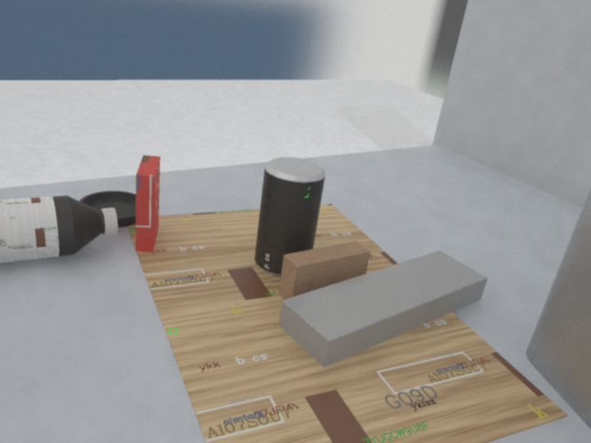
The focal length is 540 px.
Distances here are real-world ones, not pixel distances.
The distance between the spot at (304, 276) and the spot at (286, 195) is 3.4 in.
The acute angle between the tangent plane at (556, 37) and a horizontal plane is 90 deg.
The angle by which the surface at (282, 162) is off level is 0 deg.
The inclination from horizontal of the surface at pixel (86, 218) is 57 deg.
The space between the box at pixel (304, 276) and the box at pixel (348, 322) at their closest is 0.4 in.
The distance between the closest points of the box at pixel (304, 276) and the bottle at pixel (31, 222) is 7.5 in.
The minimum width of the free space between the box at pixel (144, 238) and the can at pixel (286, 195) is 4.5 in.
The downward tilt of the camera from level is 25 deg.
